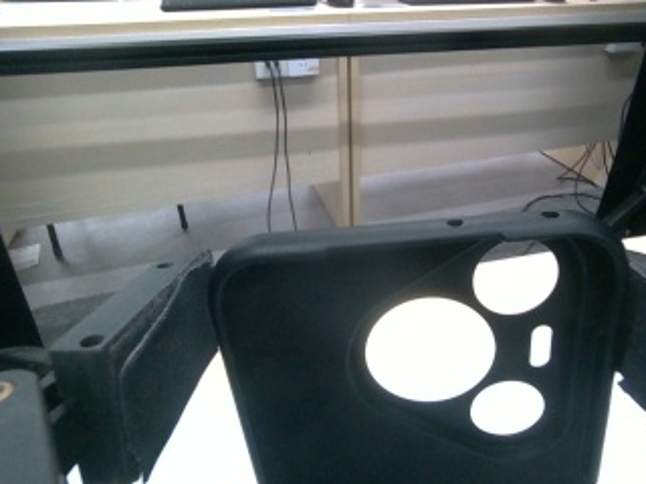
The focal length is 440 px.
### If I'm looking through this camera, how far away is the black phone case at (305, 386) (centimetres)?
roughly 9.1 centimetres

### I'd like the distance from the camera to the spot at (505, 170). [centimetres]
roughly 198.8 centimetres

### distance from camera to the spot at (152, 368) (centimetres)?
roughly 7.1 centimetres

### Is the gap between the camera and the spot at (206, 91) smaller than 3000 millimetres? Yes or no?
yes

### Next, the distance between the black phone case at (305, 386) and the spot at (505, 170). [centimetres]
roughly 211.8 centimetres

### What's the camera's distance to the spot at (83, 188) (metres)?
roughly 1.229 metres

